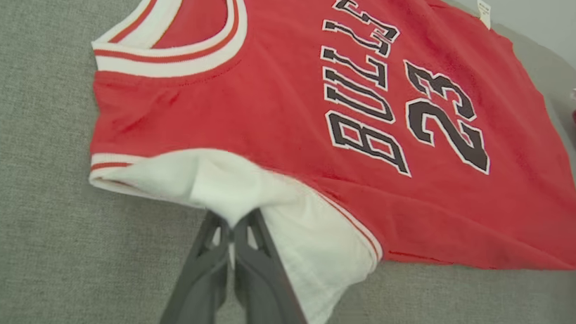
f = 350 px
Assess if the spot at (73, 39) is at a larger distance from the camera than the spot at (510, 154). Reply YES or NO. NO
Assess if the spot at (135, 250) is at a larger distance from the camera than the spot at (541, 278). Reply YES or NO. NO
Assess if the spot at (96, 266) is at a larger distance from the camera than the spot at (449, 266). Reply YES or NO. NO
